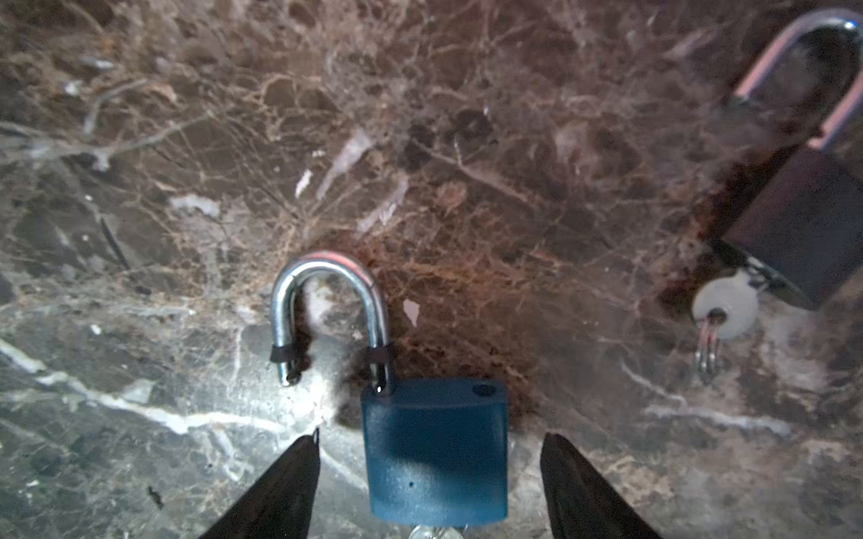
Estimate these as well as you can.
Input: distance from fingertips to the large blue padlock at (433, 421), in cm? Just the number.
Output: 1.3
